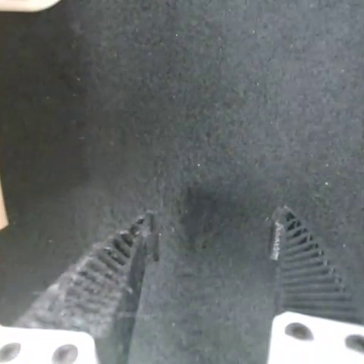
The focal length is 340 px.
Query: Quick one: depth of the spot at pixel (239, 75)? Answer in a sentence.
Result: It's roughly 13.9 centimetres from the lens.
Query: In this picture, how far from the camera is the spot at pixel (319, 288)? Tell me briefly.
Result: 9.0 centimetres or so.
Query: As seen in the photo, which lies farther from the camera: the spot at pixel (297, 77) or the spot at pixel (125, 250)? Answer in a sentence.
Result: I'd go with the spot at pixel (297, 77).
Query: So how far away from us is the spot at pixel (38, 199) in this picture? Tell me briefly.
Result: Depth: 14.4 centimetres.
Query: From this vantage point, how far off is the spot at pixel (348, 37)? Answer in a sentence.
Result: Its depth is about 13.8 centimetres.
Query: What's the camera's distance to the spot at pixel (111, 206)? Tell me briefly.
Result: Looks like 14.4 centimetres.
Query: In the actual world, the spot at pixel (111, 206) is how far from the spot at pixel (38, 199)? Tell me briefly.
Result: Somewhere around 3.1 centimetres.
